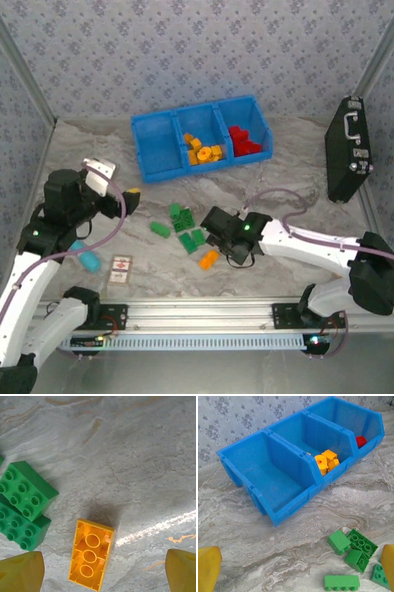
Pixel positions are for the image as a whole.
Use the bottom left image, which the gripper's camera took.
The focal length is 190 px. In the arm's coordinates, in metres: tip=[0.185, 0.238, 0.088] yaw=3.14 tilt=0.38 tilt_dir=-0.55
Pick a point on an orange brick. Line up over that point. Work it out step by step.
Orange brick: pixel (90, 554)
Going straight down, the gripper lands at: (131, 511)
Error right in the image ≈ -0.032 m
Error up in the image ≈ -0.038 m
Image right, in the arm's axes = (cos(yaw), sin(yaw)) = (cos(3.14), sin(3.14)) = (-1.000, 0.002)
Image up, in the arm's axes = (-sin(yaw), cos(yaw)) = (-0.002, -1.000)
Move = error right * image right + error up * image up = -0.032 * (-1.000, 0.002) + (-0.038) * (-0.002, -1.000) = (0.032, 0.038) m
Goal = tip + move = (0.185, 0.238) + (0.032, 0.038) = (0.217, 0.276) m
Length of the move = sqrt(0.032^2 + 0.038^2) = 0.050 m
Lined up already (within 0.02 m)? 0.050 >= 0.02, so no
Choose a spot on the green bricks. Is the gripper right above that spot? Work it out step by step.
Green bricks: pixel (22, 495)
Going straight down, the gripper lands at: (131, 511)
Error right in the image ≈ -0.096 m
Error up in the image ≈ 0.013 m
Image right, in the arm's axes = (cos(yaw), sin(yaw)) = (cos(3.14), sin(3.14)) = (-1.000, 0.002)
Image up, in the arm's axes = (-sin(yaw), cos(yaw)) = (-0.002, -1.000)
Move = error right * image right + error up * image up = -0.096 * (-1.000, 0.002) + 0.013 * (-0.002, -1.000) = (0.096, -0.013) m
Goal = tip + move = (0.185, 0.238) + (0.096, -0.013) = (0.281, 0.225) m
Length of the move = sqrt(0.096^2 + (-0.013)^2) = 0.097 m
Lined up (within 0.02 m)? 0.097 >= 0.02, so no
